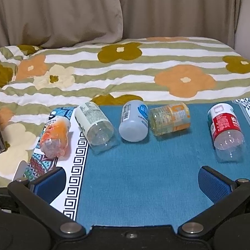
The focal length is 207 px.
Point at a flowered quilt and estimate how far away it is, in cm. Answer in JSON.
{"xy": [136, 68], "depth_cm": 104.3}
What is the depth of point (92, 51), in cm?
121.3
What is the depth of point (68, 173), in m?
0.390
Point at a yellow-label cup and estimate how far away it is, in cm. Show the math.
Position in the image: (171, 119)
Edge pixels: (167, 105), (172, 133)
Size in pixels = sqrt((172 - 167)**2 + (133 - 105)**2) = 28 px
Actual size ~ 6.0 cm
Distance from the camera = focal length * actual size / size in pixels = 207 * 6.0 / 28 = 44.4 cm
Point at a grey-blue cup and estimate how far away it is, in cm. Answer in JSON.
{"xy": [133, 120], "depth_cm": 41.1}
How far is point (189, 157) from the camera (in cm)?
40.4
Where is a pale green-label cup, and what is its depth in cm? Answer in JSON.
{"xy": [96, 126], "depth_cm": 40.9}
